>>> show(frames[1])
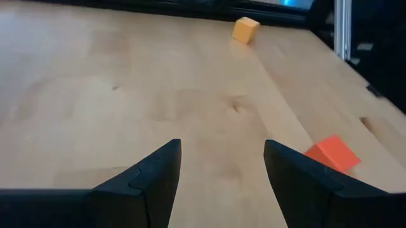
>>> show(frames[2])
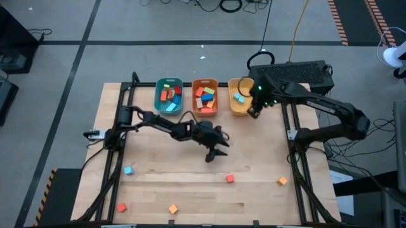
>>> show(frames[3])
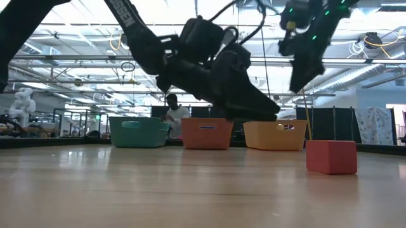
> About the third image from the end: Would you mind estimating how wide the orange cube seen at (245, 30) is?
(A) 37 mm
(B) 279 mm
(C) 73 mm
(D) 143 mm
(A)
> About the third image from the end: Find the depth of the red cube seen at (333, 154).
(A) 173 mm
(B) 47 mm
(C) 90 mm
(A)
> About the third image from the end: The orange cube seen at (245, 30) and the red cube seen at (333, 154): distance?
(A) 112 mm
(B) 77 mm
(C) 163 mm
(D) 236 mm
(D)
